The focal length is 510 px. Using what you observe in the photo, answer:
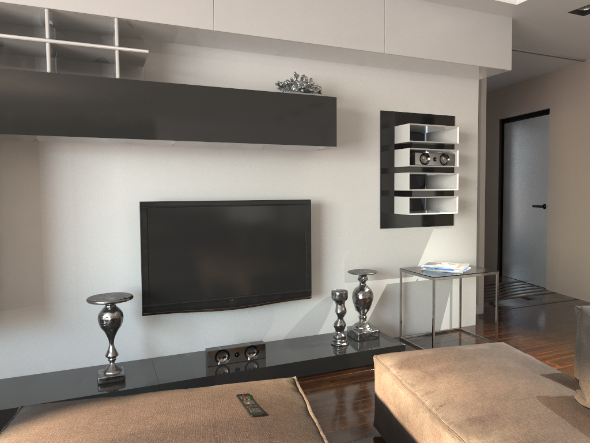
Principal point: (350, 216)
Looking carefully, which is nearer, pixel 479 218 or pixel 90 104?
pixel 90 104

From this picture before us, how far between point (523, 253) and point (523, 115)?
5.65 feet

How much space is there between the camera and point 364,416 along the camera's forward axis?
8.67 feet

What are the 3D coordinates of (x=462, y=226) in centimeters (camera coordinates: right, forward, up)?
(94, 428, -8)

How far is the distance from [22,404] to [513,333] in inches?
133

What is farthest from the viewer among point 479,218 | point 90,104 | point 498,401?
point 479,218

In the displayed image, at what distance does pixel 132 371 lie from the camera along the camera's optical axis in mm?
2985

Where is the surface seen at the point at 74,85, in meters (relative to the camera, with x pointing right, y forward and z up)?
(-1.44, 2.63, 0.68)

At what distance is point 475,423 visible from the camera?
5.59ft

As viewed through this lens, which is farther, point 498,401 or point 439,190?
point 439,190

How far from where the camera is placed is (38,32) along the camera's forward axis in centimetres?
285

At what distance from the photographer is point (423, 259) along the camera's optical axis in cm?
412

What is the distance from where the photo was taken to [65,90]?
261 cm

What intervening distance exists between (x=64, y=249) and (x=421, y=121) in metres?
2.65

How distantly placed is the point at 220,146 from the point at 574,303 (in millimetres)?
3943

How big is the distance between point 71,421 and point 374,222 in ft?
8.41

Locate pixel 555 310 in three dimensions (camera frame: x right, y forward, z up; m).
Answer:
(1.99, 4.93, -0.91)

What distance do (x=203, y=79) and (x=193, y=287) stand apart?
1.34 meters

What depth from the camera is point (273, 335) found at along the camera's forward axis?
3585mm

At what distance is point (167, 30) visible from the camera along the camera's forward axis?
9.59 feet

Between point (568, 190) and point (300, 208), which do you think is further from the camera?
point (568, 190)

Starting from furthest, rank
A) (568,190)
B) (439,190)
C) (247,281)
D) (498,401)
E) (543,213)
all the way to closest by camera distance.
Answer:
(543,213)
(568,190)
(439,190)
(247,281)
(498,401)

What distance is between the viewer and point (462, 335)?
13.4 feet
